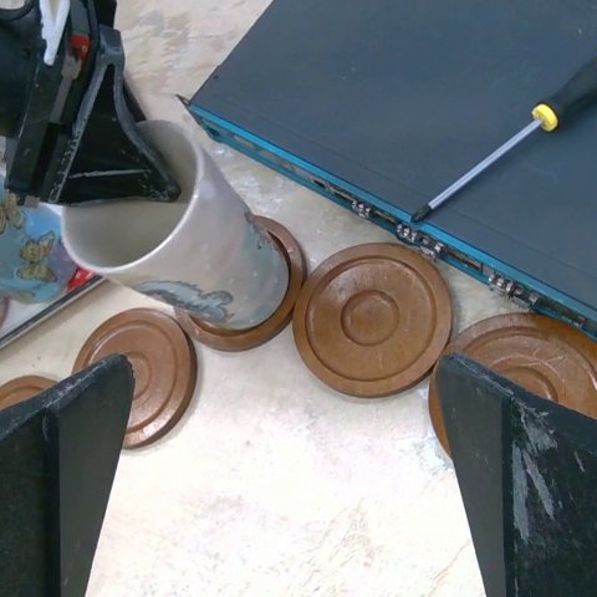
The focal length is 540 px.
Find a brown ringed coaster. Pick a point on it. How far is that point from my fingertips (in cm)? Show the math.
Where the fingertips would meet: pixel (284, 362), depth ≈ 15.0 cm
Brown ringed coaster: pixel (373, 307), depth ≈ 37.4 cm
Ahead = object depth - fingertip depth = 37.4 - 15.0 = 22.4 cm
Right of the fingertips ≈ 5.9 cm
Down from the fingertips ≈ -1.5 cm
Total distance = sqrt(ahead^2 + right^2 + down^2) = sqrt(22.4^2 + 5.9^2 + (-1.5)^2) = 23.2 cm
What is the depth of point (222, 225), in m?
0.290
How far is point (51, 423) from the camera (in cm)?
9.9
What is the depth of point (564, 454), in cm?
8.2
